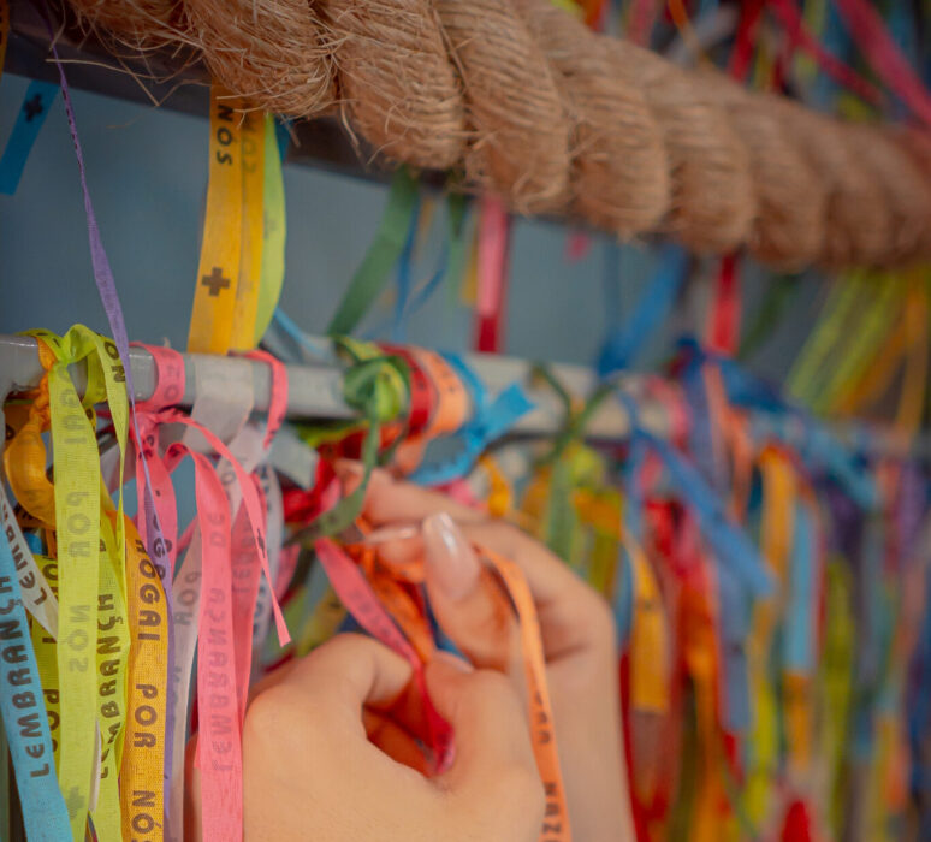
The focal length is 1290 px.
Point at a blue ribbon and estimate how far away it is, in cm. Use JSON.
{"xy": [707, 510], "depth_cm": 43.4}
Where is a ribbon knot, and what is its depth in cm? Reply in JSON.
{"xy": [377, 387], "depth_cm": 35.3}
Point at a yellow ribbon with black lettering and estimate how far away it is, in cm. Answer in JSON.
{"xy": [76, 581], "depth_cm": 28.9}
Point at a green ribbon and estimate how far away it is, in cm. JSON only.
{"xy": [374, 409], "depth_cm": 35.1}
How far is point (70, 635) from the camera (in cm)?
28.8
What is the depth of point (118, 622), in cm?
29.8
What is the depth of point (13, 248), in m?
0.33
